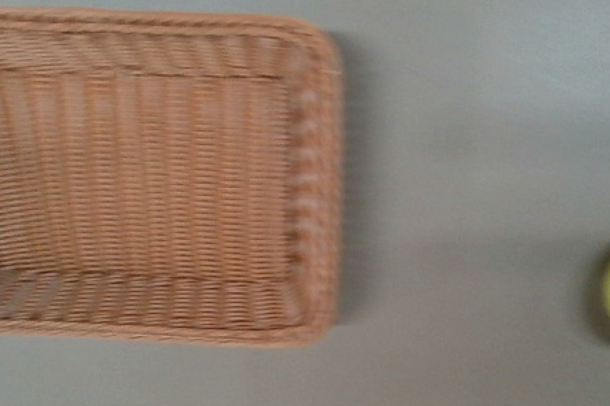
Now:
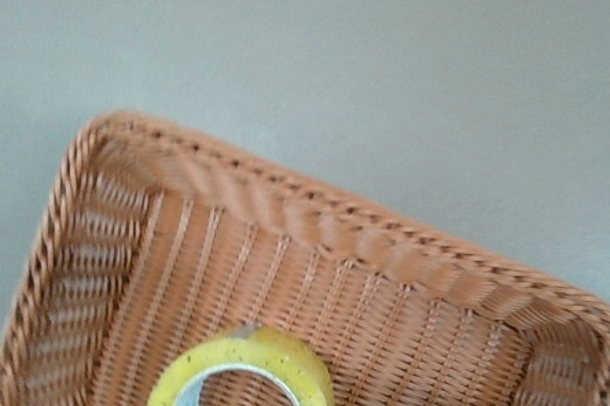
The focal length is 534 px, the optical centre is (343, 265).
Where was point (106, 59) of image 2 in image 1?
out of view
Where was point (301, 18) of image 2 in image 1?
out of view
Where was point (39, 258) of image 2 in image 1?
out of view
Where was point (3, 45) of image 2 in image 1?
out of view
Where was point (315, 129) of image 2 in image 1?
out of view
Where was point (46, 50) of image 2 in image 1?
out of view
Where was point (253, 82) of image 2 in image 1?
out of view
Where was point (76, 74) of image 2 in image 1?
out of view
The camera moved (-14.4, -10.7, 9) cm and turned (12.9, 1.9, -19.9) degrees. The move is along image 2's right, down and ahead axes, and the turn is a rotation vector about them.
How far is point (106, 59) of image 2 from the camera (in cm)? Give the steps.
Match in image 1: out of view, so can't triangulate
Depth ~ 36.6 cm
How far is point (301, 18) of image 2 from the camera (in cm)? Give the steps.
Match in image 1: out of view, so can't triangulate
Depth ~ 35.8 cm
